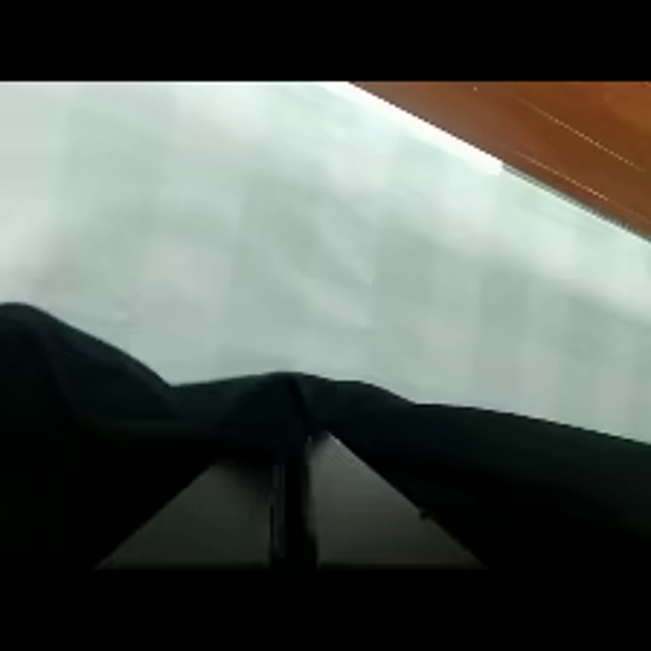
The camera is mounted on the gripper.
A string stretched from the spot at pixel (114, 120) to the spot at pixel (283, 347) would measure 11.9 cm.
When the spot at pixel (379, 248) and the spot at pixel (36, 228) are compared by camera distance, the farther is the spot at pixel (379, 248).
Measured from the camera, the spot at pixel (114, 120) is 27.9 cm away.
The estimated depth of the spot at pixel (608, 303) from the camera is 46.0 cm.
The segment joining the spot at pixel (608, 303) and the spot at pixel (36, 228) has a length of 36.2 cm.
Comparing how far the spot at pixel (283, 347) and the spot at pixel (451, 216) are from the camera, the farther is the spot at pixel (451, 216).
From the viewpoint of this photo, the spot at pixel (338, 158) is 34.0 cm away.
